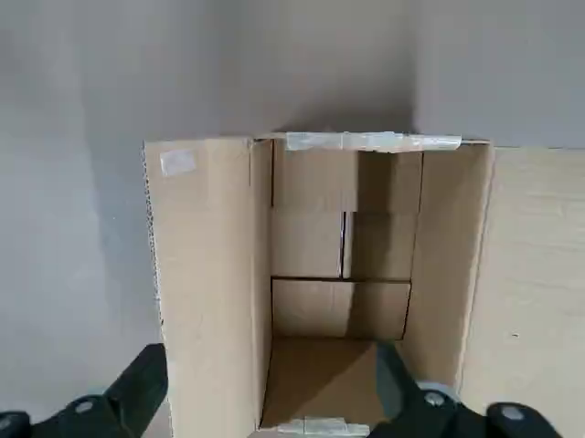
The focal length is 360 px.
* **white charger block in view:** False.
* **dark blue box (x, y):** Not in frame.
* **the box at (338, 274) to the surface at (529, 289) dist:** 26.1 centimetres.
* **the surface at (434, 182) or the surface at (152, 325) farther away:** The surface at (152, 325).
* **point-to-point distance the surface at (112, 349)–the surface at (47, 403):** 18.6 centimetres.
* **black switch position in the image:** Not visible.
